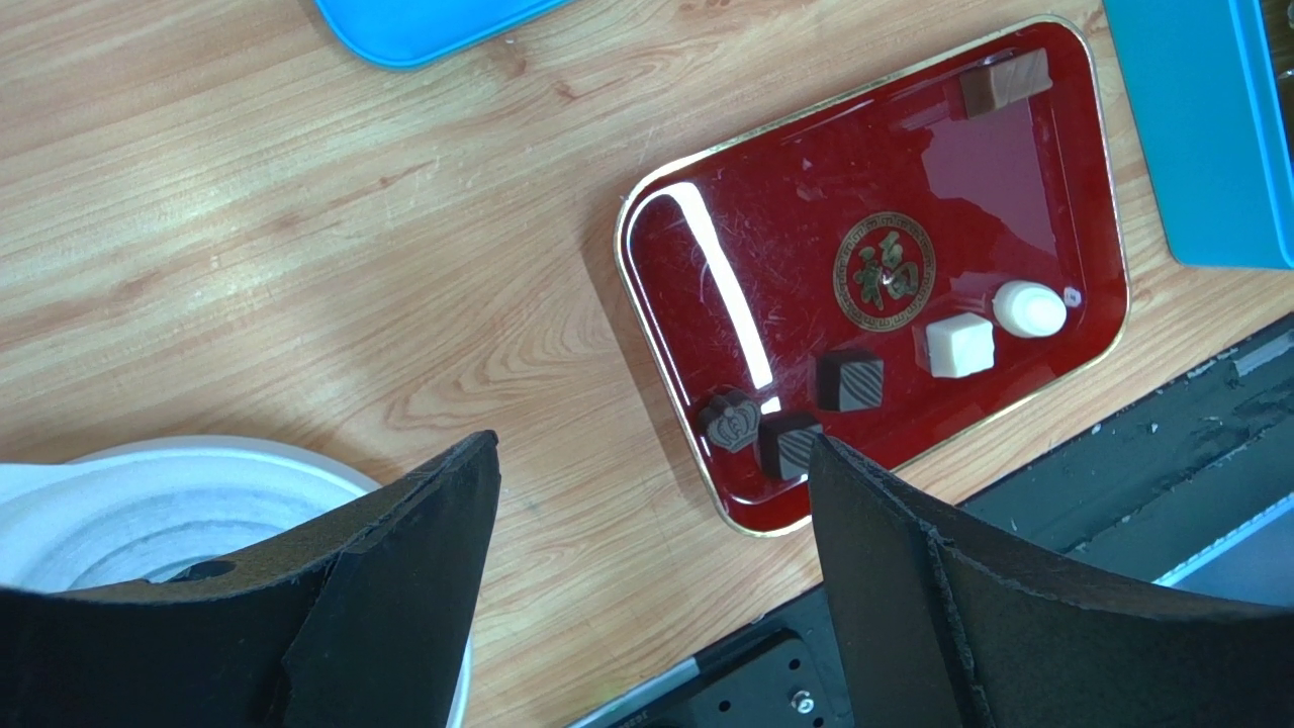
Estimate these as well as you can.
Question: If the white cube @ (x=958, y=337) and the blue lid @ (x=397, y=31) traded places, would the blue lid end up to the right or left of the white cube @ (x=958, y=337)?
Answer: right

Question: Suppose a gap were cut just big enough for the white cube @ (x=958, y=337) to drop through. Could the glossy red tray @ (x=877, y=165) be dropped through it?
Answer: no

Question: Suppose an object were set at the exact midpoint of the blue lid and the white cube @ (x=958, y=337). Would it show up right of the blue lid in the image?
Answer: yes

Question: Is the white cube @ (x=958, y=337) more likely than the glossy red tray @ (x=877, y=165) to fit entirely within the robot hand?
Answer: yes

